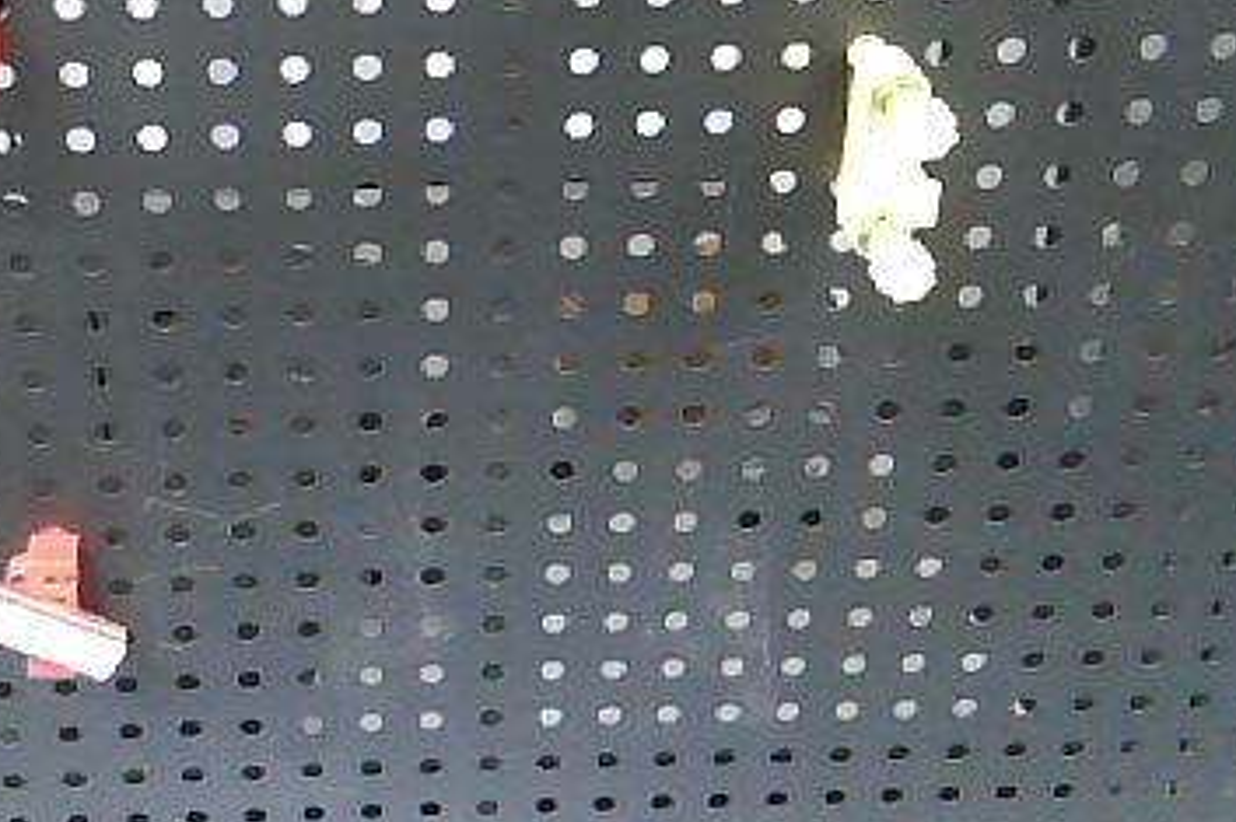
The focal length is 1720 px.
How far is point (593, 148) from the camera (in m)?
0.387
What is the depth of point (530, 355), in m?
0.410
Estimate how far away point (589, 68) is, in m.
0.379
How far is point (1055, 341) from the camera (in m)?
0.417
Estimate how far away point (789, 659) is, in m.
0.453
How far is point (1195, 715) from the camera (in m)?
0.468
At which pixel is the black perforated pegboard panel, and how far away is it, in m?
(96, 166), 0.382 m
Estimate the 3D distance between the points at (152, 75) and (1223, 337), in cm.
26.5
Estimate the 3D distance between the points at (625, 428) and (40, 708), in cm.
17.1
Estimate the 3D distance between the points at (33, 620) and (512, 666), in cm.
12.5
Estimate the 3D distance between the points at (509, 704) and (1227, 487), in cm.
19.2
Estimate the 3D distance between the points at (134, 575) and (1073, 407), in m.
0.237
